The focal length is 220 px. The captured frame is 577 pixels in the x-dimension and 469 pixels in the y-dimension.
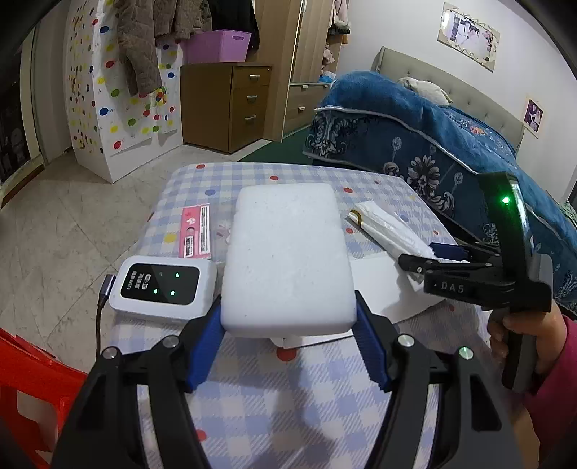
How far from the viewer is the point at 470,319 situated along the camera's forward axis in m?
0.186

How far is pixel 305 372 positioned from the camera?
0.143 metres

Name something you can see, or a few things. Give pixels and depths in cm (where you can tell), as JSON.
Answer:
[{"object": "checked table", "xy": [252, 397], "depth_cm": 12.6}, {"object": "white foam block", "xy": [289, 252], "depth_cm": 11.8}, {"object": "blue blanket", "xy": [451, 144], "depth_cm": 37.8}, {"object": "cable", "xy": [98, 321]}, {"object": "pink-labelled clear wrapper", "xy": [197, 231]}, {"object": "red stool", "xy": [25, 379]}]

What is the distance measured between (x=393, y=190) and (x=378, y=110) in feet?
0.683

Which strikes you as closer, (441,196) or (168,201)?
(168,201)

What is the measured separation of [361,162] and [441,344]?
490mm

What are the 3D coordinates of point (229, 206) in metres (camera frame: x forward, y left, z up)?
(0.264, 0.071, 0.045)

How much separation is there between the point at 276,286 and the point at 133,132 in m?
1.396

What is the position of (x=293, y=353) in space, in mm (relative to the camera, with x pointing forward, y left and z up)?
(154, -4, -82)

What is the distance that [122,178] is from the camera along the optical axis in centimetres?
103.3

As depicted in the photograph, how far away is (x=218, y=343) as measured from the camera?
0.093 metres

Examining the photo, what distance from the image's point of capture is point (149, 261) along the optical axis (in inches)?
6.77

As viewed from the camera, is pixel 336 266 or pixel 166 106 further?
pixel 166 106

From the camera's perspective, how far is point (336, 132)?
51.3 centimetres

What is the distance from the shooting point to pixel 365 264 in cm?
22.7

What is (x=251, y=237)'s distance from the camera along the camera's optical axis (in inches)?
4.94

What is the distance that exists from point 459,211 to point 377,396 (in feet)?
1.857

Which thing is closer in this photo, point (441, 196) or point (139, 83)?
point (441, 196)
